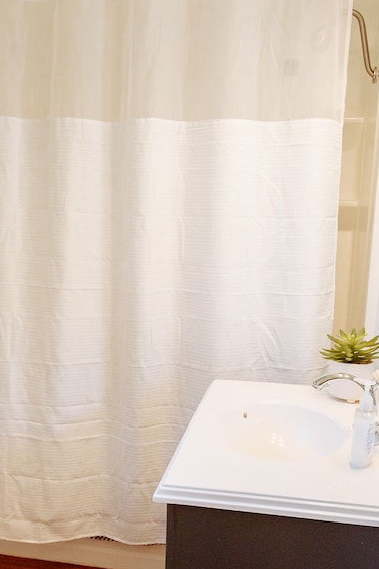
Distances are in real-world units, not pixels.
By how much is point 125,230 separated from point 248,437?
81cm

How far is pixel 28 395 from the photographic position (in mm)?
2001

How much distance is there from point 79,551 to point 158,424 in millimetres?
637

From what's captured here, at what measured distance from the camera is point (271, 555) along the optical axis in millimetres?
1051

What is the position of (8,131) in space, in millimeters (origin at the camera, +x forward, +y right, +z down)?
(1938, -586, -490)

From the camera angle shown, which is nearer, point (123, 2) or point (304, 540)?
point (304, 540)

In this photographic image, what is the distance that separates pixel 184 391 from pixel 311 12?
123cm

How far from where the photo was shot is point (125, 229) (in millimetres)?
1924

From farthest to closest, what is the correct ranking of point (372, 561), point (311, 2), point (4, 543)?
point (4, 543) > point (311, 2) > point (372, 561)

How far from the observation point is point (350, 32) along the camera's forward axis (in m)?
2.06

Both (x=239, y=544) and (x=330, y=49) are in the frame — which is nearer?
(x=239, y=544)

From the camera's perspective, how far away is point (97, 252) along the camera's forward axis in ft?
6.46

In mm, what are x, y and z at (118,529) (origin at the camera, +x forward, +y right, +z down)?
(2032, -252, 870)

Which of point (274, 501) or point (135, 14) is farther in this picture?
point (135, 14)

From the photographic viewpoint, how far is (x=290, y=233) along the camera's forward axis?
1.87 meters

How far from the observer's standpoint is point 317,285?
188cm

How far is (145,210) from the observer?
6.17 feet

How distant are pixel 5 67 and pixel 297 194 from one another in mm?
1020

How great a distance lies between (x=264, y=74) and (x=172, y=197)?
0.46 meters

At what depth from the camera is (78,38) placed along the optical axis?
1897 mm

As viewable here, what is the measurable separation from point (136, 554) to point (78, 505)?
294 mm

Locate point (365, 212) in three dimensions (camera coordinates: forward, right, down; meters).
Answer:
(1.99, 0.58, -0.23)

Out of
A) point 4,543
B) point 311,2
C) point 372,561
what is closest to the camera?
point 372,561
